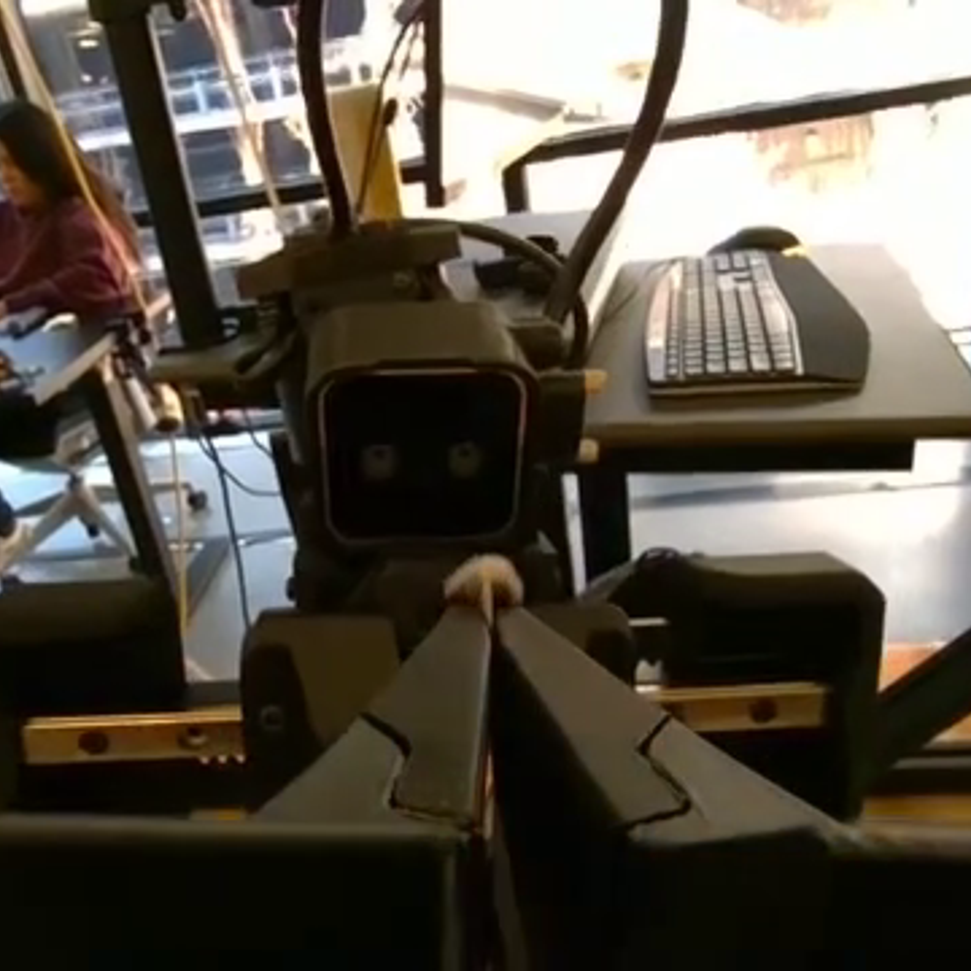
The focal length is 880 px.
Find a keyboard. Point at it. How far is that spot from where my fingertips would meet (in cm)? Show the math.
Where the fingertips would meet: pixel (480, 646), depth: about 11.0 cm
Keyboard: pixel (729, 335), depth: about 86.4 cm
Forward = object depth - fingertip depth = 86.4 - 11.0 = 75.4 cm
Right of the fingertips: about 31.8 cm
Down from the fingertips: about -17.6 cm
Straight-line distance = sqrt(forward^2 + right^2 + down^2) = sqrt(75.4^2 + 31.8^2 + (-17.6)^2) = 83.7 cm
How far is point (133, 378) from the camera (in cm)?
212.2
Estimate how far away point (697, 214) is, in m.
3.02
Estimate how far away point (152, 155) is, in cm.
87.0
